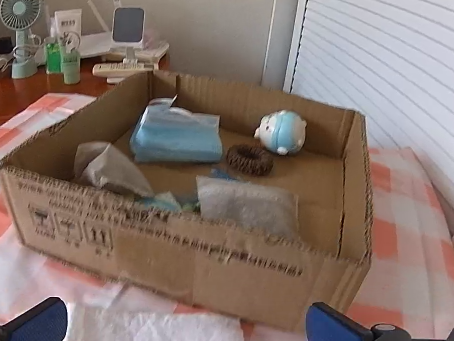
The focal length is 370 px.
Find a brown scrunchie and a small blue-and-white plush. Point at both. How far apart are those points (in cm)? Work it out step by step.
Brown scrunchie: pixel (249, 159), depth: about 34.7 cm
Small blue-and-white plush: pixel (282, 131), depth: about 36.1 cm
Gap across the image: about 4.8 cm
Depth gap = 36.1 - 34.7 = 1.4 cm
Straight-line distance = sqrt(gap across the image^2 + depth gap^2) = sqrt(4.8^2 + 1.4^2) = 5.0 cm
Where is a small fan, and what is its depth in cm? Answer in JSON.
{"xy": [21, 5], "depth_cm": 65.9}
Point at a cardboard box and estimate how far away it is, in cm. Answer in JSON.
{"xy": [224, 267], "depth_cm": 21.4}
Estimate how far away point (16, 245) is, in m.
0.29
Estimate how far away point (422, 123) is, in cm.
43.2
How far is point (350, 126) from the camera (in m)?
0.37
